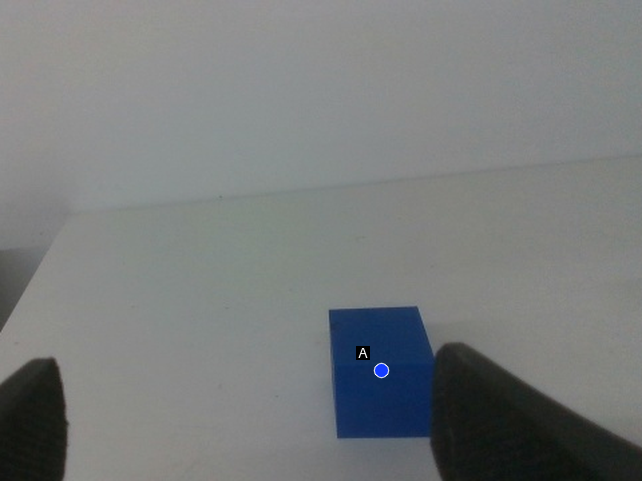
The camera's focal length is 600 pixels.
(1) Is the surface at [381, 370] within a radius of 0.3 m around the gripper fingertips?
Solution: Yes
